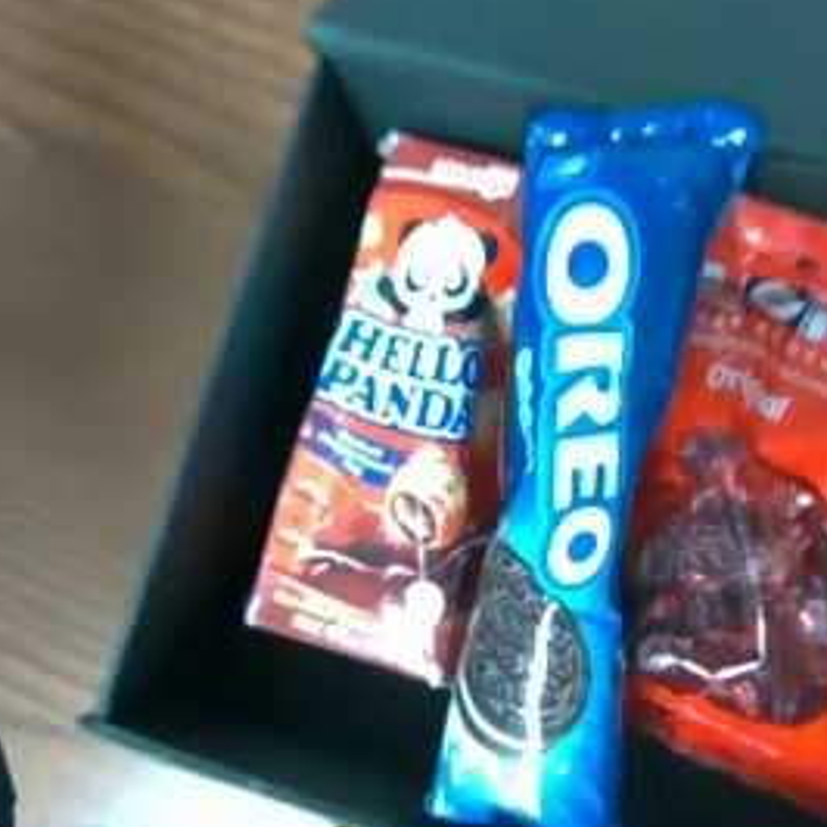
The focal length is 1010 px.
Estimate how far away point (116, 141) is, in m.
0.344
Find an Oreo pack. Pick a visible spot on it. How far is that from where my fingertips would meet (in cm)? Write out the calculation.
Where the fingertips would meet: at (486, 804), depth ~ 9.5 cm
Oreo pack: at (632, 172), depth ~ 23.5 cm
Forward = object depth - fingertip depth = 23.5 - 9.5 = 14.0 cm
Right of the fingertips ~ 3.4 cm
Down from the fingertips ~ -9.6 cm
Straight-line distance = sqrt(forward**2 + right**2 + down**2) = sqrt(14.0**2 + 3.4**2 + (-9.6)**2) = 17.3 cm
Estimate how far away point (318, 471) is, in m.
0.269
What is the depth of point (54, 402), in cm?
33.4
